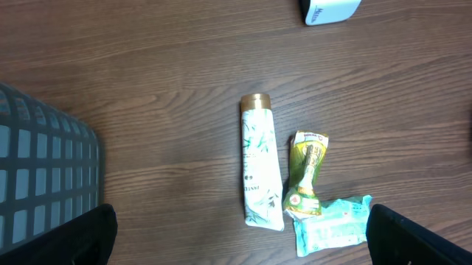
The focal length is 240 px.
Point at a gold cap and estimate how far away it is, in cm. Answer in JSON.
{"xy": [254, 101], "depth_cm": 37.6}
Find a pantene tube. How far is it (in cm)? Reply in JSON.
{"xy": [261, 170], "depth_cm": 36.1}
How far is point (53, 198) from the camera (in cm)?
25.9
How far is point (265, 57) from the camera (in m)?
0.43
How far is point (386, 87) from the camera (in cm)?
42.9
